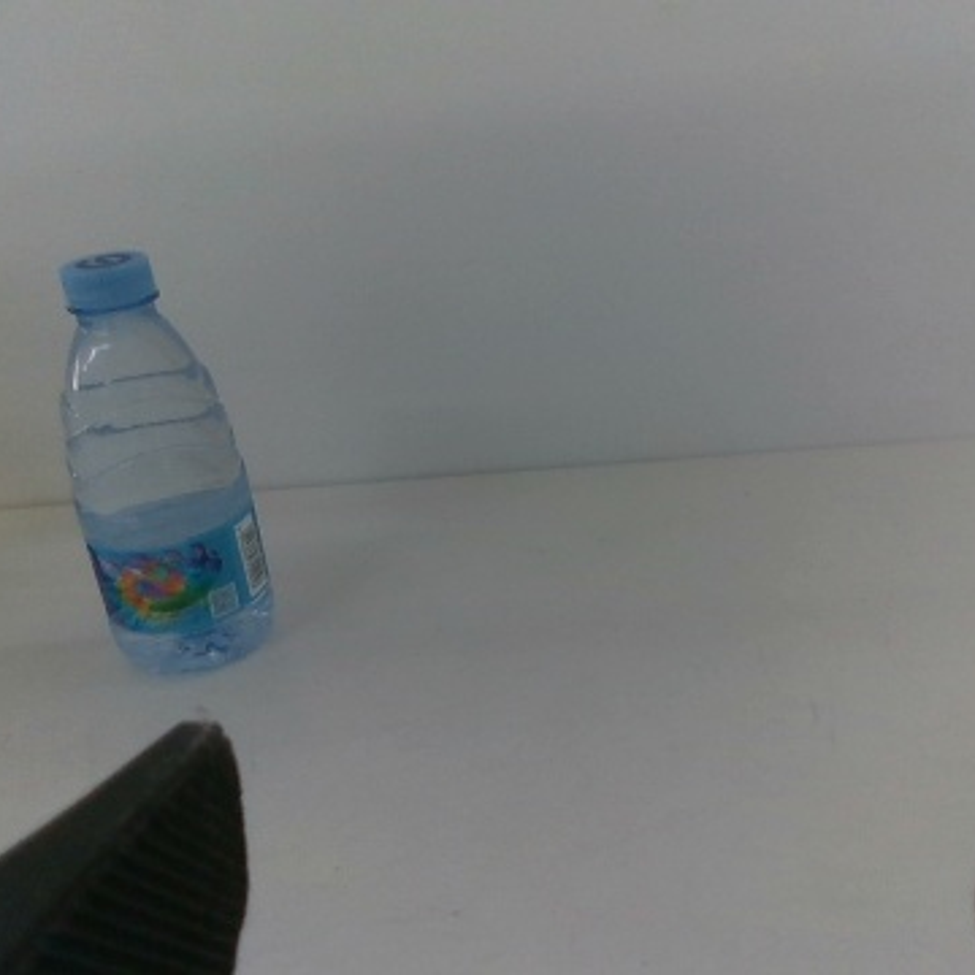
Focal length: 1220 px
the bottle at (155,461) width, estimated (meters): 0.063
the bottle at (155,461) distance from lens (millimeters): 473
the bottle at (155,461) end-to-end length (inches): 6.6
